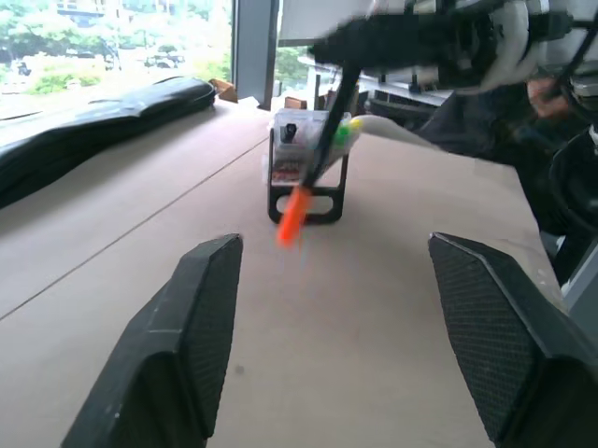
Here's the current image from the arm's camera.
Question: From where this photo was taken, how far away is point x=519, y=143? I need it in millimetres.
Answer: 841 mm

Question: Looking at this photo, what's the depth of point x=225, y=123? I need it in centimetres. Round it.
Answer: 57 cm

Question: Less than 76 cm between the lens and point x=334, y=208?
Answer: Yep

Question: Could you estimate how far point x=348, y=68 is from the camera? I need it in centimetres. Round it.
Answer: 21 cm

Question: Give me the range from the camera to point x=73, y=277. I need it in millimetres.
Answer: 261 mm

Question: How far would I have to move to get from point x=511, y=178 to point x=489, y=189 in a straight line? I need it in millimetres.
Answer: 78 mm

